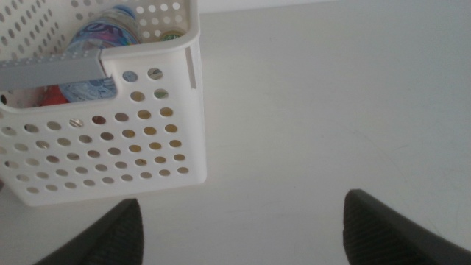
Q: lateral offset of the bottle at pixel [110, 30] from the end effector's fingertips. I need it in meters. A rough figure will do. left 0.12
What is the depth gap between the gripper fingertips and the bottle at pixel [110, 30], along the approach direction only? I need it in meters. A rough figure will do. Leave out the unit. 0.23
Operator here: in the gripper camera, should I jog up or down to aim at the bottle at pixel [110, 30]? up
